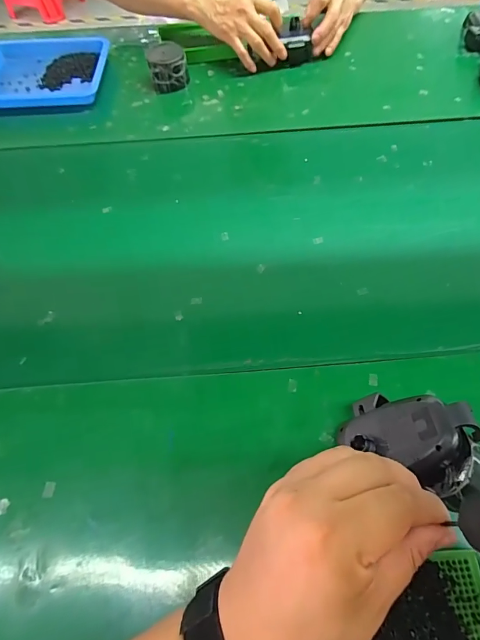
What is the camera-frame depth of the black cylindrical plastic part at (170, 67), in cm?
63.0
